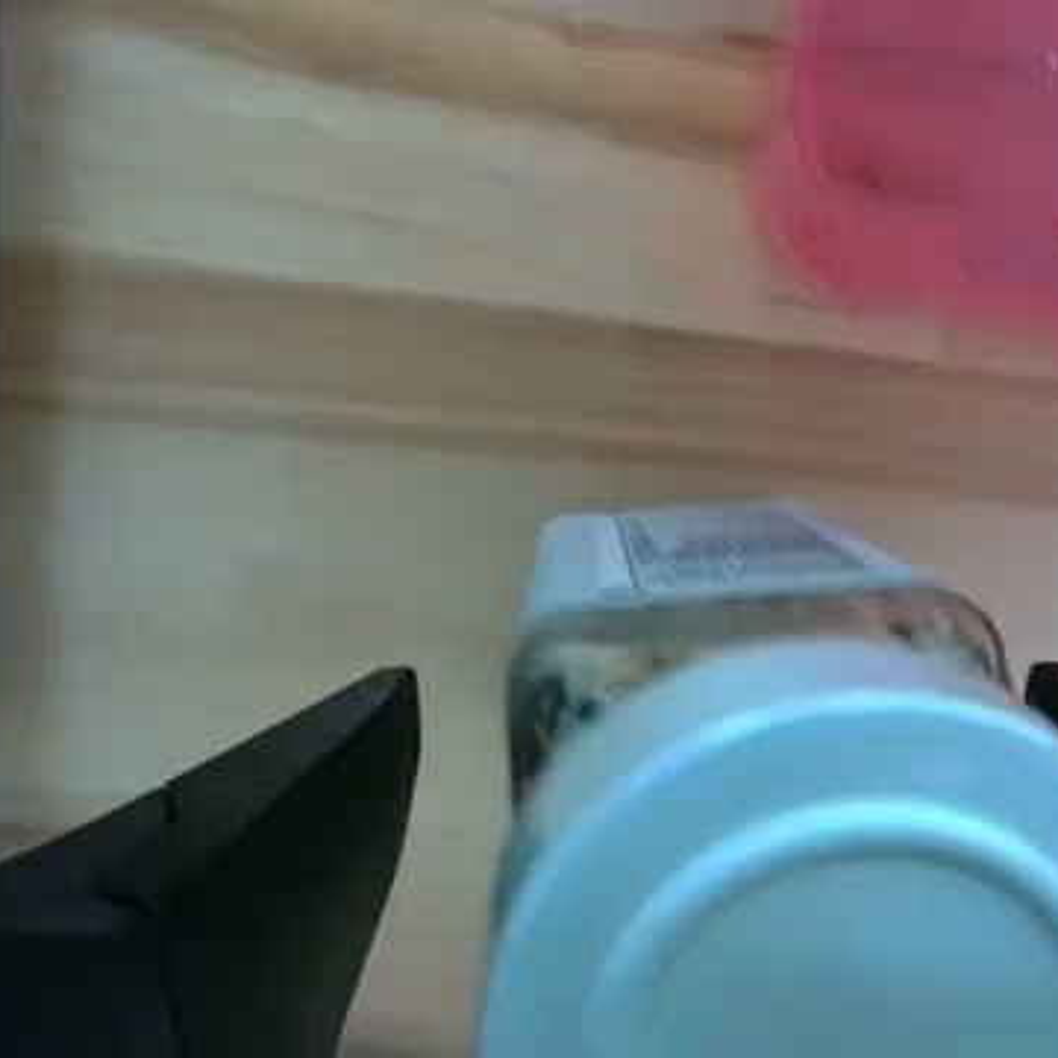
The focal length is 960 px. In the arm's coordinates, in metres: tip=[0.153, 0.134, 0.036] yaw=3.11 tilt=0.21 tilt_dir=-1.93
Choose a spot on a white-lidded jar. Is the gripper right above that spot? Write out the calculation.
White-lidded jar: pixel (836, 868)
Spot straight below the gripper: (725, 703)
Gap right in the picture ≈ -0.003 m
Gap up in the picture ≈ 0.009 m (measured parallel to the ground, though from here the point appears below the landing spot)
Picture right, in the arm's axes = (cos(yaw), sin(yaw)) = (cos(3.11), sin(3.11)) = (-1.000, 0.032)
Picture up, in the arm's axes = (-sin(yaw), cos(yaw)) = (-0.032, -1.000)
Move = gap right × picture right + gap up × picture up = -0.003 × (-1.000, 0.032) + 0.009 × (-0.032, -1.000) = (0.003, -0.009) m
New position = tip + move = (0.153, 0.134) + (0.003, -0.009) = (0.156, 0.125) m
Distance to move = √(0.003² + (-0.009)²) = 0.009 m
Lined up (within 0.02 m)? 0.009 < 0.02, so yes
